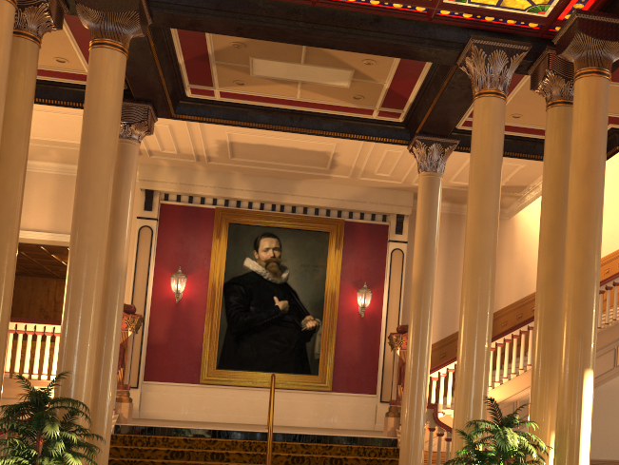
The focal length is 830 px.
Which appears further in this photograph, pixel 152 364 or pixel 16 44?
pixel 152 364

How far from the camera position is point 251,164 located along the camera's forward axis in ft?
52.0

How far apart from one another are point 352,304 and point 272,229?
2.18m

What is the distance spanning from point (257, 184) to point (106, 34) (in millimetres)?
7870

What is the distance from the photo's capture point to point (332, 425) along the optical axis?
15990 millimetres

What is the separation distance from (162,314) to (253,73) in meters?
6.51

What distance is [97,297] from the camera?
8.32 meters

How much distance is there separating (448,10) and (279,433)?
652 cm

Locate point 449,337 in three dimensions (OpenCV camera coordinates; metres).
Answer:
(2.90, 2.14, 16.74)

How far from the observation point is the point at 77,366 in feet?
26.6

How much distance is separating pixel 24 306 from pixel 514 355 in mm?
13605

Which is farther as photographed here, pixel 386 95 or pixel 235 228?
pixel 235 228

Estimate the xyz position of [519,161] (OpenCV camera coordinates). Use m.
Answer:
(3.58, -1.23, 14.12)

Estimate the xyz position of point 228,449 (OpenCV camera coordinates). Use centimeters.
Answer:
(-112, 312, 1186)

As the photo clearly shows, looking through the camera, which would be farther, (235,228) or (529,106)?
(235,228)

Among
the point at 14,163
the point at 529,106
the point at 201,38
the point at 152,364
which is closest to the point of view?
the point at 14,163

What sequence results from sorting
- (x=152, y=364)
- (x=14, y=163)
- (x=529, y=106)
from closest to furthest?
1. (x=14, y=163)
2. (x=529, y=106)
3. (x=152, y=364)

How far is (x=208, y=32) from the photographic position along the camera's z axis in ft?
31.2

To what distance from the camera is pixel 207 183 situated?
1646 centimetres

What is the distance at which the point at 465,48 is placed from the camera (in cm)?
910

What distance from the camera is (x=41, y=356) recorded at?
70.4ft

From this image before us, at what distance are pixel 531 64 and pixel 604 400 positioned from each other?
6280 mm

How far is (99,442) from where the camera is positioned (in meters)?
11.0
